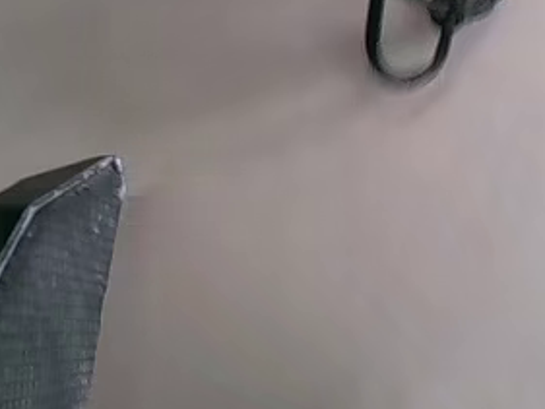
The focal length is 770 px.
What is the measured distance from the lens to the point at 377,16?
0.14 m

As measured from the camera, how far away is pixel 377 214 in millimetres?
125

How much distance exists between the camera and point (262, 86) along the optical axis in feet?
0.43

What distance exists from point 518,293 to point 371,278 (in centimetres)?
2.4

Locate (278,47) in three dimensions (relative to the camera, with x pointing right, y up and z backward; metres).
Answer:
(0.001, 0.028, -0.135)

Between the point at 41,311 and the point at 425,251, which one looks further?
the point at 425,251

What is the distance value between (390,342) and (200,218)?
34 mm

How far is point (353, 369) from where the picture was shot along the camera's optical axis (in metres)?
0.11

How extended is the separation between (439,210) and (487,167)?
0.01 m

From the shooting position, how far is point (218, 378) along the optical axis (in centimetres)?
10.4

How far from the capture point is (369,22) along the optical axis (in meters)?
0.14

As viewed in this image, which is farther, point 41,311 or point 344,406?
point 344,406

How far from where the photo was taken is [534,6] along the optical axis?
0.16m

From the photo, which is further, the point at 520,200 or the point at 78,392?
the point at 520,200

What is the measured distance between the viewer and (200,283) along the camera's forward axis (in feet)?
0.36

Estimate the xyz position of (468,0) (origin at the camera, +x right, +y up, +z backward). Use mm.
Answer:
(41, 42, -152)

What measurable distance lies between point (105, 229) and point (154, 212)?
0.041ft

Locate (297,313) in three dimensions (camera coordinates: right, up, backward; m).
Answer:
(0.004, -0.015, -0.113)

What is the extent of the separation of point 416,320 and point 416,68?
0.05 m

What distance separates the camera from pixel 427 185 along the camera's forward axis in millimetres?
129
